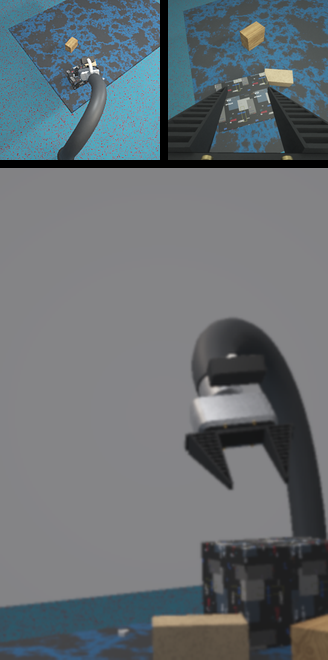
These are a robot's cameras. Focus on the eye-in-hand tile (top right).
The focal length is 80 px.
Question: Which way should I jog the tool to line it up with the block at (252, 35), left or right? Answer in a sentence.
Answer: The lateral correction needed for the block at (252, 35) is to the right.

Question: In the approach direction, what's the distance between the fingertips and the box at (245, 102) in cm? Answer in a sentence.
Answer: Ignoring sideways offset, the box at (245, 102) is ahead of the fingertips along the tool axis by 3.4 cm.

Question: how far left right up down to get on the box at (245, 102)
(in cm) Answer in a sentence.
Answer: The planar move that aligns the end effector with the box at (245, 102) is 0.5 cm left and 5.2 cm down.

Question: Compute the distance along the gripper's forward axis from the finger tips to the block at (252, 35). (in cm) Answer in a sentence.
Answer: Ignoring sideways offset, the block at (252, 35) is ahead of the fingertips along the tool axis by 22.4 cm.

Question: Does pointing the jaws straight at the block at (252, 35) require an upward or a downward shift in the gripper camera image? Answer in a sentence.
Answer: In the camera picture, the vertical way to aim at the block at (252, 35) is up.

